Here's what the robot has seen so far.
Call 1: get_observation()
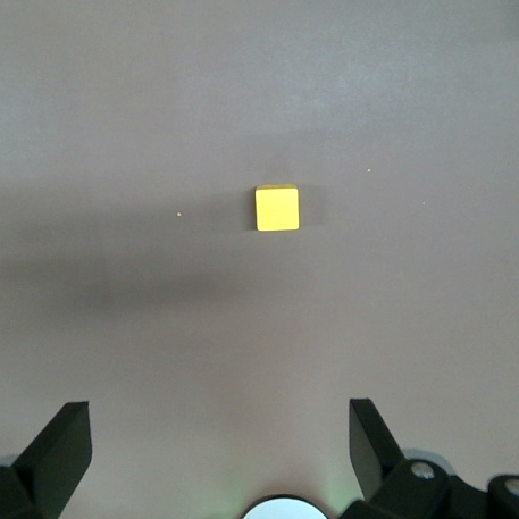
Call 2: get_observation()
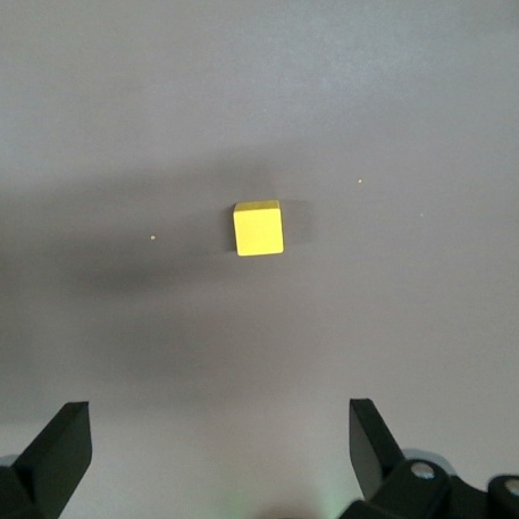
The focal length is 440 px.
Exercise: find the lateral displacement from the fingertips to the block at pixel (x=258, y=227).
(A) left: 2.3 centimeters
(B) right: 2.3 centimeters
B
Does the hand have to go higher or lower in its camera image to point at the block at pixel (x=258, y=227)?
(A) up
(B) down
A
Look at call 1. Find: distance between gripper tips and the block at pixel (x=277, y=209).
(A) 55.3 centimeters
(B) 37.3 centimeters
B
